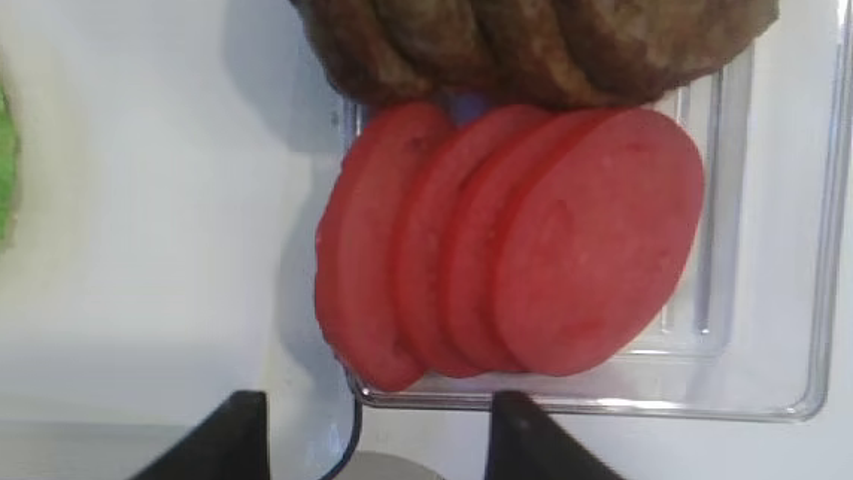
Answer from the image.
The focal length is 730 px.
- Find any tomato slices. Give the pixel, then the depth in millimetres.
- (524, 245), 198 mm
